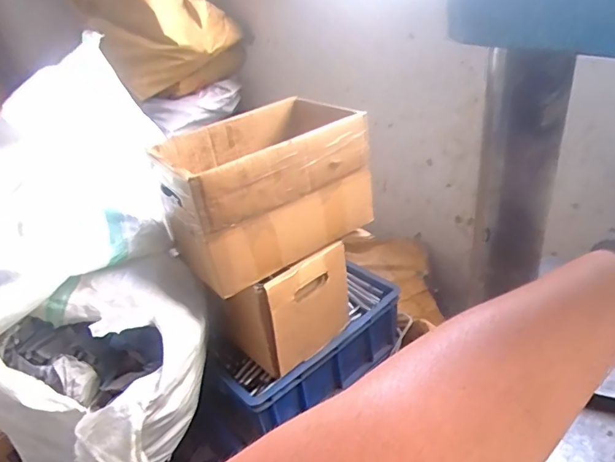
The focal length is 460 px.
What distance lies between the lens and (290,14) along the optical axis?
1376mm

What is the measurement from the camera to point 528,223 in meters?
0.43

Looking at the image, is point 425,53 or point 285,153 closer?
point 285,153

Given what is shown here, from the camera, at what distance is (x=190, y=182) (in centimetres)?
59.0

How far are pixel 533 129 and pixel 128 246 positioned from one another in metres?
0.57

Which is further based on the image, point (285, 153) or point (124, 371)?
point (124, 371)

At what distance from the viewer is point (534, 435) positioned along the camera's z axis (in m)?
0.21

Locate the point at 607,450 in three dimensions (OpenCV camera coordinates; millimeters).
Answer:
(310, 226, 475)

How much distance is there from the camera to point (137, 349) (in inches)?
28.21

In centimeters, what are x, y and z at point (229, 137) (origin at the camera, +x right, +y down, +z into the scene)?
(-13.4, -15.9, 78.7)

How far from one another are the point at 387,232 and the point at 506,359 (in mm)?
1159

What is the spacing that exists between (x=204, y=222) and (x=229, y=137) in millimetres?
213

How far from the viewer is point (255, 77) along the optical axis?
5.239 ft

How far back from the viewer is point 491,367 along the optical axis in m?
0.23

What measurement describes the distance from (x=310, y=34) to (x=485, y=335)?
1305 millimetres

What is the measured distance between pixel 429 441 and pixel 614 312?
0.477 feet

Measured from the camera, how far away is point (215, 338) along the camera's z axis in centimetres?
83.7

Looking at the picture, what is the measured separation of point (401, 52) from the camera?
1.20 meters

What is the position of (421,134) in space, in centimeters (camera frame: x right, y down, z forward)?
(31.0, -26.0, 124.7)

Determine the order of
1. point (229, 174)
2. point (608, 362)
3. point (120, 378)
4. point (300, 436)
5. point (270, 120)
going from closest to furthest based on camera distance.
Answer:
point (300, 436), point (608, 362), point (229, 174), point (120, 378), point (270, 120)

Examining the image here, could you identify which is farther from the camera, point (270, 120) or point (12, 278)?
point (270, 120)

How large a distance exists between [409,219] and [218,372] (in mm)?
715

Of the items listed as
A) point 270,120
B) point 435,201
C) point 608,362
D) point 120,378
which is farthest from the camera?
point 435,201
